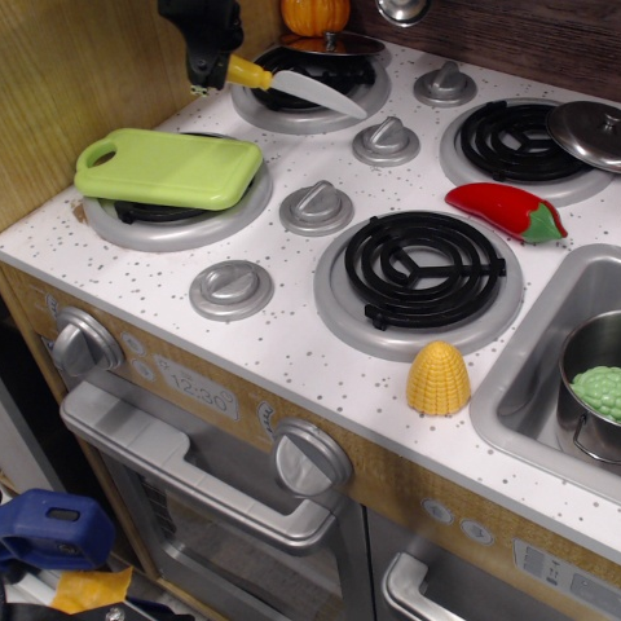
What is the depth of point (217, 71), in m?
0.560
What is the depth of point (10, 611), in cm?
26.2
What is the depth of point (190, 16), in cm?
52.9
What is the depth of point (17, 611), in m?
0.261
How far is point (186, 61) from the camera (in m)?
0.554
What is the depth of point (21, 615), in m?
0.260
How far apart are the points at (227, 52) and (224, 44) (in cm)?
4.9
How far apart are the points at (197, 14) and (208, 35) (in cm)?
1.5
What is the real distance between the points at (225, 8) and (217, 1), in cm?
0.7
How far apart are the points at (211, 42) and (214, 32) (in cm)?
0.8
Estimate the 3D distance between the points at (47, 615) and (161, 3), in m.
0.403
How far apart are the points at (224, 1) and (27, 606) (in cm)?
39.0
